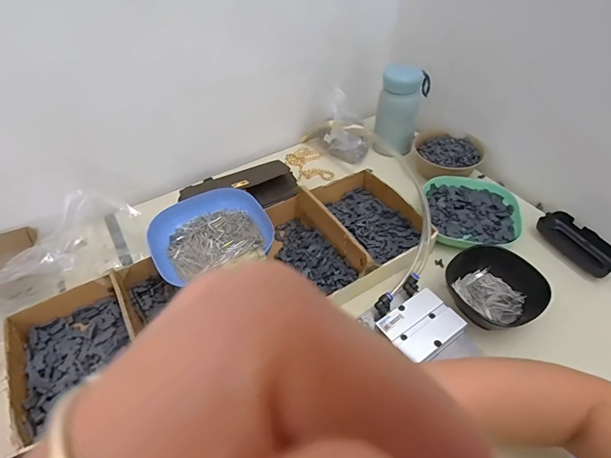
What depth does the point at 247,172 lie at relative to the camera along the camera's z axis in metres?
0.595

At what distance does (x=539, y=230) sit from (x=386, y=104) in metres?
0.314

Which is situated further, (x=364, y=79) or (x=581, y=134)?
(x=364, y=79)

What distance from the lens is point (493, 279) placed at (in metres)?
0.483

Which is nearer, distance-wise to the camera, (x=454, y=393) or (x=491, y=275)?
(x=454, y=393)

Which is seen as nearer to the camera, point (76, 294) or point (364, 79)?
point (76, 294)

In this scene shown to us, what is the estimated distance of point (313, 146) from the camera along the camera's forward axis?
0.719 metres

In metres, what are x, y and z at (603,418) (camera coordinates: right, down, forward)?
(0.225, 0.143, 0.279)

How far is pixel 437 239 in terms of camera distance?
0.526 metres

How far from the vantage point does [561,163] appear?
0.447 metres

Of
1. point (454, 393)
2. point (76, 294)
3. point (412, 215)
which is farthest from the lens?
point (412, 215)

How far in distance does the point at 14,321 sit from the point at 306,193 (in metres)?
0.372

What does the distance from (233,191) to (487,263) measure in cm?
34.4

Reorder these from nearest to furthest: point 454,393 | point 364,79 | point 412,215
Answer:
point 454,393 < point 412,215 < point 364,79

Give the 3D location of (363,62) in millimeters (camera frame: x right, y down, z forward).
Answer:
(102, -291, 666)

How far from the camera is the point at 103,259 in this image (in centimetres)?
53.5

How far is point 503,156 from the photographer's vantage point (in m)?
0.579

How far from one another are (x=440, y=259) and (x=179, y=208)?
14.21 inches

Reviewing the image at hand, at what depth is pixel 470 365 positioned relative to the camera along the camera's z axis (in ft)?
1.080

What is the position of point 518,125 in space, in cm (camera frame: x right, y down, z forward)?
(27.7, -13.5, 48.5)

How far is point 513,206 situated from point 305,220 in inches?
12.30

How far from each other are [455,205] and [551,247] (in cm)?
14.3

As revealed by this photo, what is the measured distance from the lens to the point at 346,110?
0.686 metres
